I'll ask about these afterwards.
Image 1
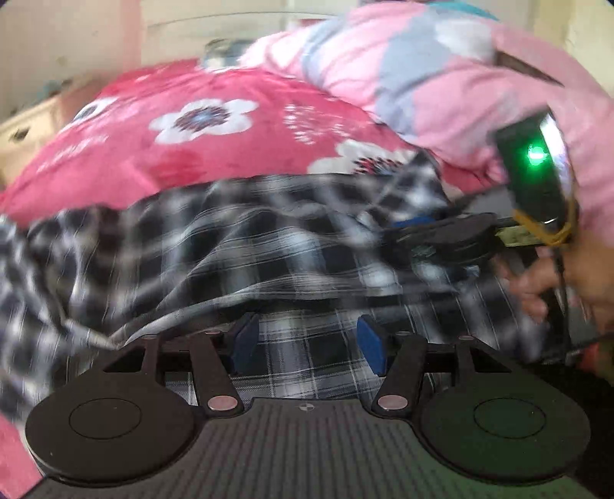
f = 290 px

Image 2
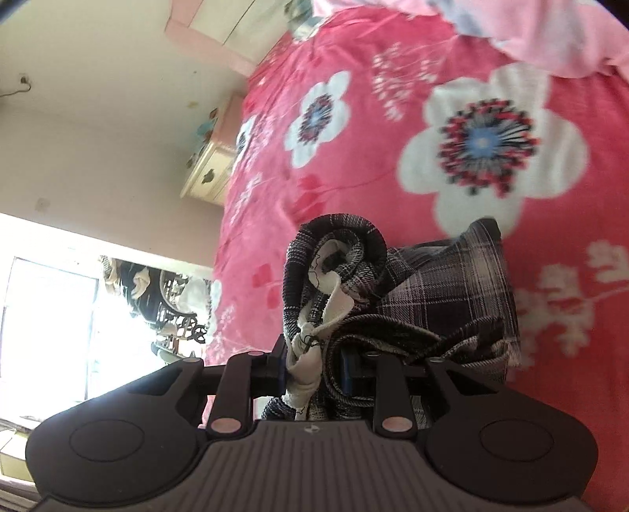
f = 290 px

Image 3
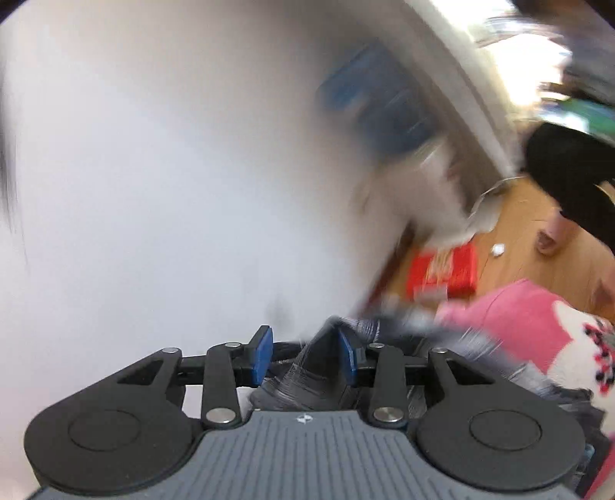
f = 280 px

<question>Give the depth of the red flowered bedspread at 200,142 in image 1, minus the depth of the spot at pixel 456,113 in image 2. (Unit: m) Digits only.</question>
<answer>0.15</answer>
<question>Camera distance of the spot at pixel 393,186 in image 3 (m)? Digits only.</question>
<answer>0.92</answer>
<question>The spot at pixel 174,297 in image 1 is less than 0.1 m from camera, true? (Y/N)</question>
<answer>N.</answer>
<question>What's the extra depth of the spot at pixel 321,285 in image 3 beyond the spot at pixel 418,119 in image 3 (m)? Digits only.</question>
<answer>0.20</answer>
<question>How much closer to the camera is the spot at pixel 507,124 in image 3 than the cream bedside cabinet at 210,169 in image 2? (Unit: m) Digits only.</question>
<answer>0.63</answer>
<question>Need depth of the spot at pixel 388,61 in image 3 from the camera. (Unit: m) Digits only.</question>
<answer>0.61</answer>
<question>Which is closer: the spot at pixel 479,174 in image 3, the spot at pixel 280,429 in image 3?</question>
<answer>spot at pixel 280,429 in image 3</answer>
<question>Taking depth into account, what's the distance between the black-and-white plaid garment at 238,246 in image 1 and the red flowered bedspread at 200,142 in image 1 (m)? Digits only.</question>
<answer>0.28</answer>
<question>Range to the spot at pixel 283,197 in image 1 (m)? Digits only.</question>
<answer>0.32</answer>
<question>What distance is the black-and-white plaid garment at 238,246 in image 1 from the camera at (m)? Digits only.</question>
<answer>0.26</answer>
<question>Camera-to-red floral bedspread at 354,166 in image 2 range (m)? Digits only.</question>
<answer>0.43</answer>
